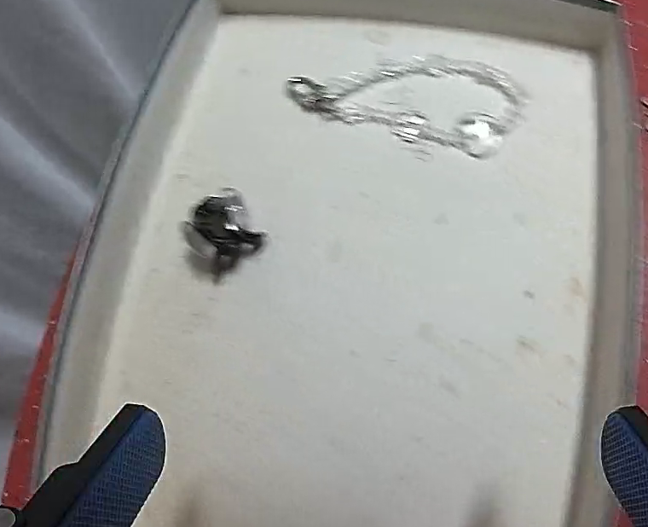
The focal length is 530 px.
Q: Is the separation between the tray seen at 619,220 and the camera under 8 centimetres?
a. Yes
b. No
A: b
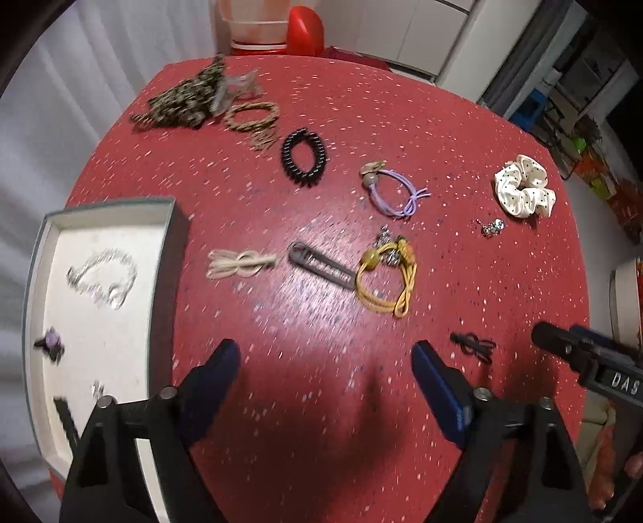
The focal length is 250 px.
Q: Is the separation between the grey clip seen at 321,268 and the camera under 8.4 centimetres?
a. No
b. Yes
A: a
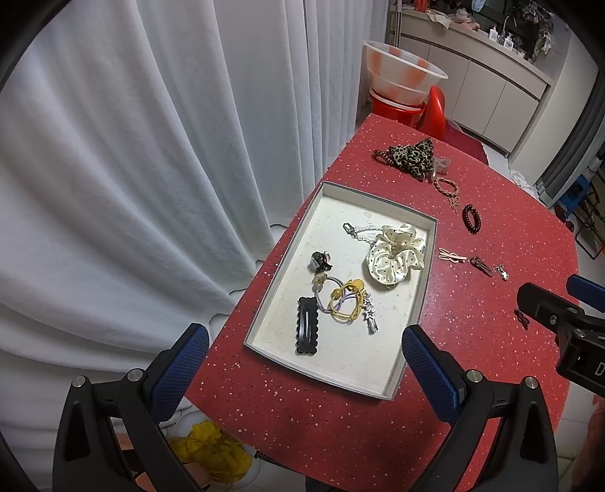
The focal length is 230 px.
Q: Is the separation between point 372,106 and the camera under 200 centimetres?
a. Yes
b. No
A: a
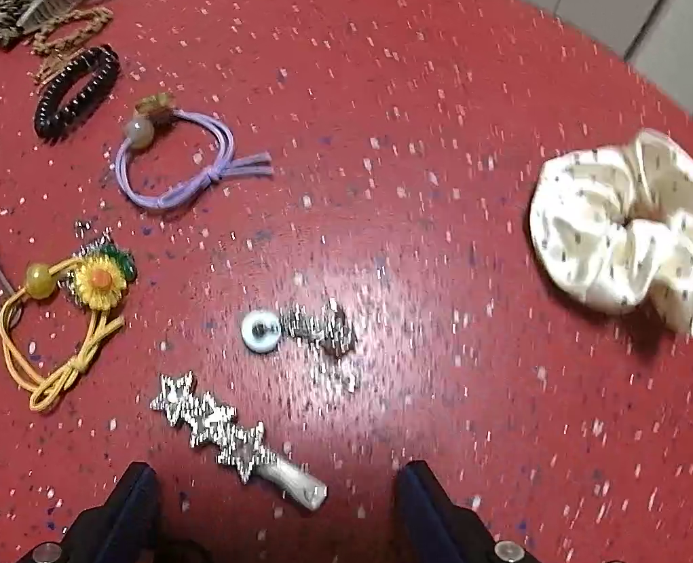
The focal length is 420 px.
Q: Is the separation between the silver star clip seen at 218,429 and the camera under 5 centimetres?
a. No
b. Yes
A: a
